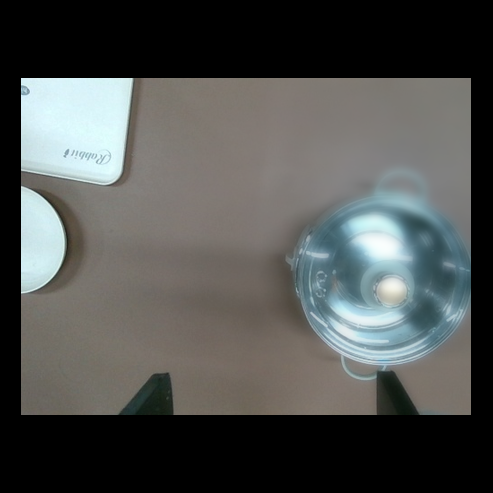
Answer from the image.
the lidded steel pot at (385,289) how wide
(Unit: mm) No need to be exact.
245 mm
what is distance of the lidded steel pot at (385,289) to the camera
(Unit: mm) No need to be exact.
437 mm
